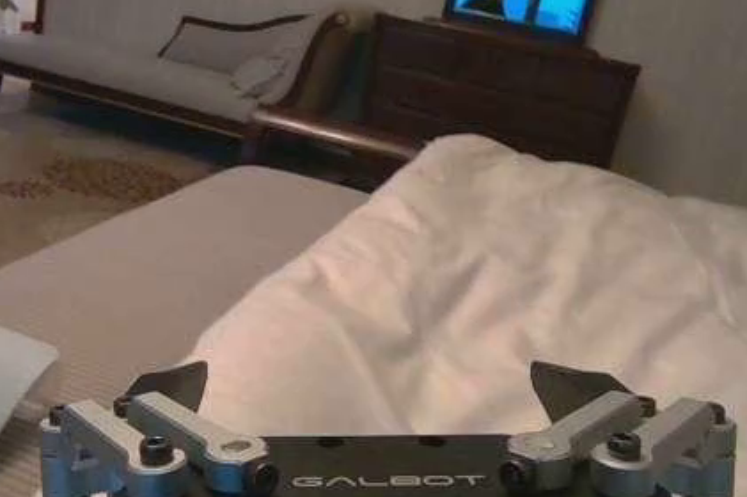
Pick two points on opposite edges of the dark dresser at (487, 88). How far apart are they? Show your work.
True span ≈ 111.3 cm
Opposite edges: (371, 70), (625, 111)
Span in pixels = √((625 − 371)² + (111 − 70)²) = 257 px
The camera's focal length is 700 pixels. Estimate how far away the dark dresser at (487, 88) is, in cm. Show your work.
Depth = focal length × true span ÷ span in pixels = 700 × 111.3 ÷ 257 = 303.2 cm
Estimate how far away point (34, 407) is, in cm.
68.0
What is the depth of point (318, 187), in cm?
172.1
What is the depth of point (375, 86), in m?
3.23
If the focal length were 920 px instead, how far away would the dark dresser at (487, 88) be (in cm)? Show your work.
Depth = focal length × true span ÷ span in pixels = 920 × 111.3 ÷ 257 = 398.4 cm
